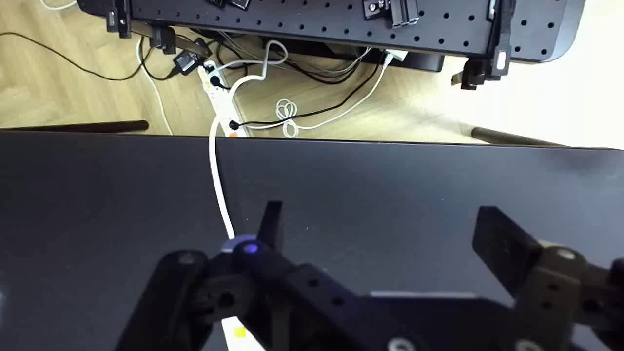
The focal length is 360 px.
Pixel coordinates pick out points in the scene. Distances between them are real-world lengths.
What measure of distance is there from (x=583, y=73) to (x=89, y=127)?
170.9 centimetres

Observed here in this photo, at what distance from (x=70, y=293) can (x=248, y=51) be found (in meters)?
0.949

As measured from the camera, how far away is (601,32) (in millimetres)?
1072

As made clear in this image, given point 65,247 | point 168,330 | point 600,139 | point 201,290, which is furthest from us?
point 600,139

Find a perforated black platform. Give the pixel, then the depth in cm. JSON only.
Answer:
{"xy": [317, 20], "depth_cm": 45.2}

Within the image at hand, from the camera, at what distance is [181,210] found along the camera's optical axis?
1.946 feet

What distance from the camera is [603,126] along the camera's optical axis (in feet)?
3.683

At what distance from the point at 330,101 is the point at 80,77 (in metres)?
1.085

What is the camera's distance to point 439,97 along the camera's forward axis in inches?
47.58

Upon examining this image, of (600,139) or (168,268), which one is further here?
(600,139)

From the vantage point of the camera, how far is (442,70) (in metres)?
1.193

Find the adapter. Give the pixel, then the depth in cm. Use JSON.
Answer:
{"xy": [239, 336], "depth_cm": 57.2}

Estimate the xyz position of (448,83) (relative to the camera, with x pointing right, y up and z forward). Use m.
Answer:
(0.444, 0.312, 1.195)

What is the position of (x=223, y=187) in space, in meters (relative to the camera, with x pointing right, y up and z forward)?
(-0.147, -0.017, 0.570)

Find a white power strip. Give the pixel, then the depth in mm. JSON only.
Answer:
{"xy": [224, 102], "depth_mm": 1343}

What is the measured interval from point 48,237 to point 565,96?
1.408m

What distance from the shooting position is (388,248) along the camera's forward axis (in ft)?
1.778

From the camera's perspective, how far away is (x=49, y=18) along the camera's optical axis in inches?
58.95

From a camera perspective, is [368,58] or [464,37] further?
[368,58]

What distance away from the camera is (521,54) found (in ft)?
1.329
